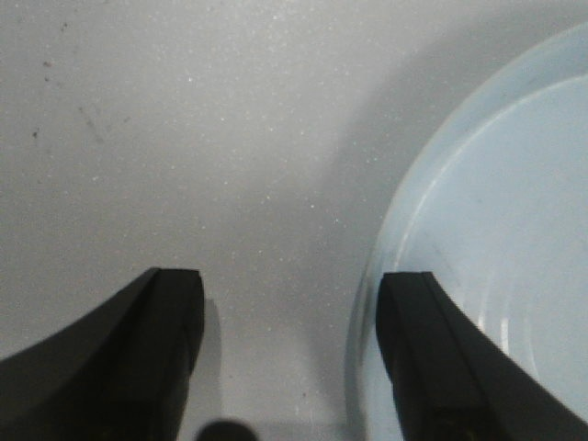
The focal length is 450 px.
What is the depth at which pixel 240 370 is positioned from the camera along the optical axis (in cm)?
13.4

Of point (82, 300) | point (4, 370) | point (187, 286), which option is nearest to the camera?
point (4, 370)

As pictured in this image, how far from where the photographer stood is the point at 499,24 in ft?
0.45

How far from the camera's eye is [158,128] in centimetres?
13.4

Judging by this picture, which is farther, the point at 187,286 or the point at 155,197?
the point at 155,197

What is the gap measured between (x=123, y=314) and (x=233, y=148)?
2.45 inches

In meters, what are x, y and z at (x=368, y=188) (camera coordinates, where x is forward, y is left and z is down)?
(0.136, -0.022, -0.003)

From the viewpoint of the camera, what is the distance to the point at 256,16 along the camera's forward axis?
135 mm

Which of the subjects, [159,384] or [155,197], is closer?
[159,384]

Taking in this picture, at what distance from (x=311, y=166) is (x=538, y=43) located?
0.08 meters

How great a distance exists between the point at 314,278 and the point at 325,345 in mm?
20

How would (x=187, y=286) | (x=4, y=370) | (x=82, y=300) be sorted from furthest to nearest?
1. (x=82, y=300)
2. (x=187, y=286)
3. (x=4, y=370)

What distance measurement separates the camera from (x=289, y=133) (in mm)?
135

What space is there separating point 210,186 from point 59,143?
4.5 cm

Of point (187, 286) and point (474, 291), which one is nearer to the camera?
point (187, 286)

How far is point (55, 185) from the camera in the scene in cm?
13.3

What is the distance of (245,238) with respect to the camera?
0.442 feet

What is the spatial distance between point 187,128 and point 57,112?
38mm

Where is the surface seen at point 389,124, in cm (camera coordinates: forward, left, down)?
(13.6, -2.8, -2.3)

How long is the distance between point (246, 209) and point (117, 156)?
4.1 cm

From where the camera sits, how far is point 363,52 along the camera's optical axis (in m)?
0.14

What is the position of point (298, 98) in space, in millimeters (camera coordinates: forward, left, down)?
(135, -1, -30)

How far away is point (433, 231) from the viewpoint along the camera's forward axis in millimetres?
135
